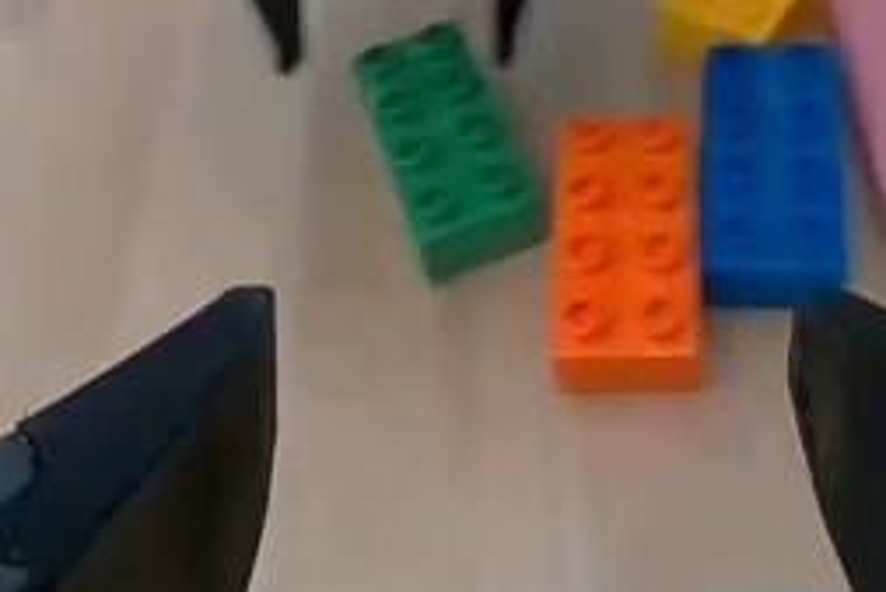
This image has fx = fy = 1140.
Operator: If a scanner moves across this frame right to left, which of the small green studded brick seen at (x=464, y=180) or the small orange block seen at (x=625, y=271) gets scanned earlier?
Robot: The small orange block
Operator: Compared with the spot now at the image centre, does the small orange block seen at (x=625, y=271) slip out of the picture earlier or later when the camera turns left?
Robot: Earlier
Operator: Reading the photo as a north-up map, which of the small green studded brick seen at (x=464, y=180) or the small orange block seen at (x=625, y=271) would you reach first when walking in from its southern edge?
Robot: The small orange block
